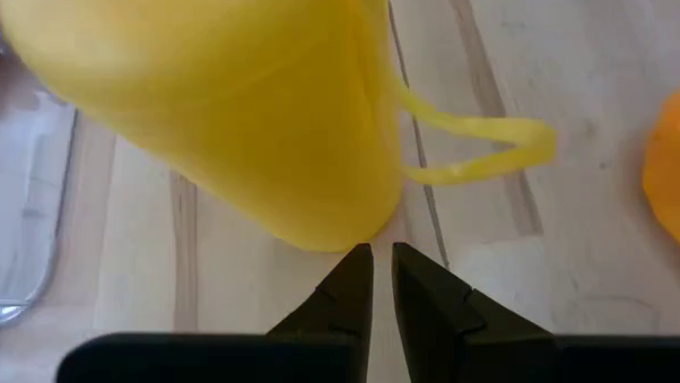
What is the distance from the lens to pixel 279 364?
1.39 inches

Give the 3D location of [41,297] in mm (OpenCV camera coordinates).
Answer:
(-156, 56, 193)

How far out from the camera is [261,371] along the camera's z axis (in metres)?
0.036

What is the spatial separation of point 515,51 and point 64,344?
27.3cm

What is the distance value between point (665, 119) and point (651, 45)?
6.7cm

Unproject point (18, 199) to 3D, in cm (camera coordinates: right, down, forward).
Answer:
(-19.0, 0.5, 21.9)

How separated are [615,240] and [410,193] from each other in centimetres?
8.8

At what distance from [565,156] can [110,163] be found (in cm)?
24.4

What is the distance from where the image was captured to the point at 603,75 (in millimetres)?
176

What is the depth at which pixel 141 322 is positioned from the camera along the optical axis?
0.178 m

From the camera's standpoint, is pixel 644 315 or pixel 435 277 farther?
pixel 644 315

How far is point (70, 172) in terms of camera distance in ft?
0.719

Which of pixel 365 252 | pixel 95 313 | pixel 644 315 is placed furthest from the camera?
pixel 95 313

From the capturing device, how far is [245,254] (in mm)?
180

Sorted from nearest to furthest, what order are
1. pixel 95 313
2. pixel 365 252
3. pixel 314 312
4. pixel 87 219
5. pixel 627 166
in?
pixel 314 312 → pixel 365 252 → pixel 627 166 → pixel 95 313 → pixel 87 219

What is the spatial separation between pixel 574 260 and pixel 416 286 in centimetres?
11.0

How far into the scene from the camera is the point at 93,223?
203 millimetres

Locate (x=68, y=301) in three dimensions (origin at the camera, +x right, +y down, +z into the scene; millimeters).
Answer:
(-140, 57, 190)

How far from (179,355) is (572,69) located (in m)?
0.211

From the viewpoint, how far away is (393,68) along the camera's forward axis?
20.0cm

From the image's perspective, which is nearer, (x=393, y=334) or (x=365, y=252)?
(x=365, y=252)

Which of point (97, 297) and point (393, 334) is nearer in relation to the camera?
point (393, 334)

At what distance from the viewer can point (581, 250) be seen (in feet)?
0.496
